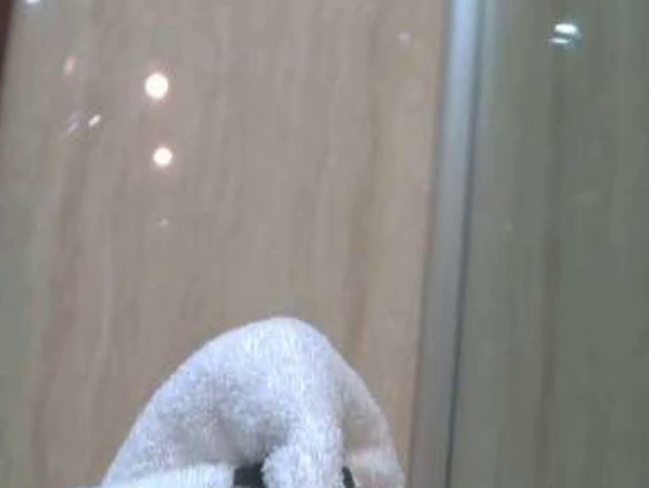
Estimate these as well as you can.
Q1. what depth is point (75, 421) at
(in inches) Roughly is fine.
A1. 22

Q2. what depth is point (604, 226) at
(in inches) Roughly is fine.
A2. 30

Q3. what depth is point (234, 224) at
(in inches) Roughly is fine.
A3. 25

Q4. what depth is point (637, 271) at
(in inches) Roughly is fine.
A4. 31

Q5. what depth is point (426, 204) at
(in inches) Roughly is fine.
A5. 28

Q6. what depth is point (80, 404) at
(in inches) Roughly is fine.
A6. 22

